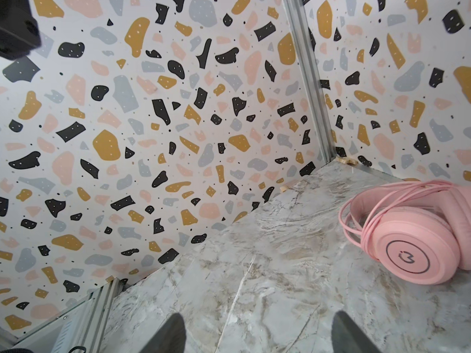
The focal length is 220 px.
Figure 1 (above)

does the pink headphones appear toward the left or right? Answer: Right.
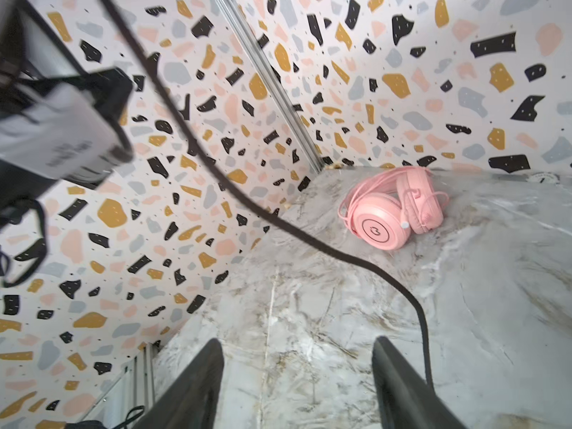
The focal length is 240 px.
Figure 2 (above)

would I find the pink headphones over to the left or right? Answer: Right.
